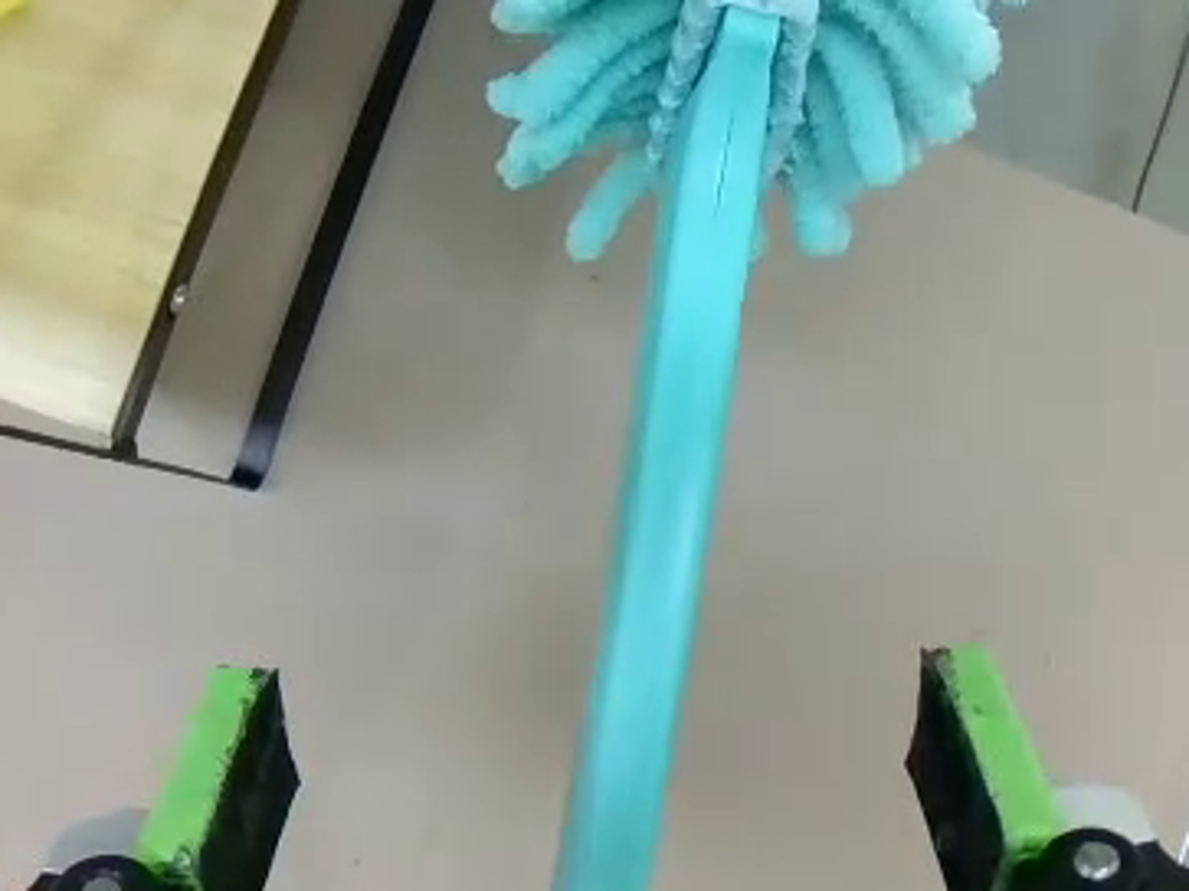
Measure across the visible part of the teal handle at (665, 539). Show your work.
Physical size ≈ 1.1 cm
Endpoints: (619, 532), (706, 546)
Apparent size = √((706 − 619)² + (546 − 532)²) = 88 px
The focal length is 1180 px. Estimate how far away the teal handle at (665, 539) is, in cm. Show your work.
Depth = focal length × physical size ÷ apparent size = 1180 × 1.1 ÷ 88 = 14.8 cm
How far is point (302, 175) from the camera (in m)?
0.427
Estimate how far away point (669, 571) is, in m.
0.143
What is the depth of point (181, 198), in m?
0.259
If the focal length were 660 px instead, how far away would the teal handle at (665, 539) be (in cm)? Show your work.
Depth = focal length × physical size ÷ apparent size = 660 × 1.1 ÷ 88 = 8.3 cm
